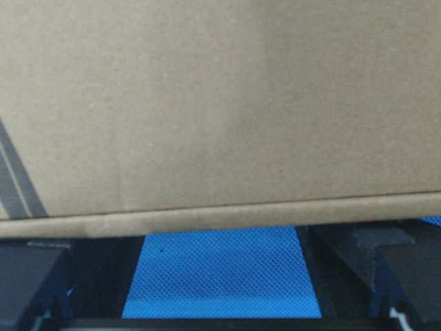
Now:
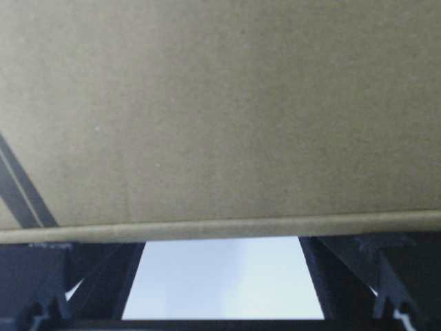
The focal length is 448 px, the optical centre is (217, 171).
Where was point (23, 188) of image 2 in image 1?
moved
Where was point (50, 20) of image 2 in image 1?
out of view
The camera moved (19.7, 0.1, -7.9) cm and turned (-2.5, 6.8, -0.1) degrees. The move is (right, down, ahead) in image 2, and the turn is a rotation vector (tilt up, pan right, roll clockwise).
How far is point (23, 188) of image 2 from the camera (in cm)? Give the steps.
Same point in image 1: it moved, so can't triangulate
Depth by eye ≈ 9.2 cm
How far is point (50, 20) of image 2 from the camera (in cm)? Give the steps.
Same point in image 1: out of view, so can't triangulate
Depth by eye ≈ 7.5 cm
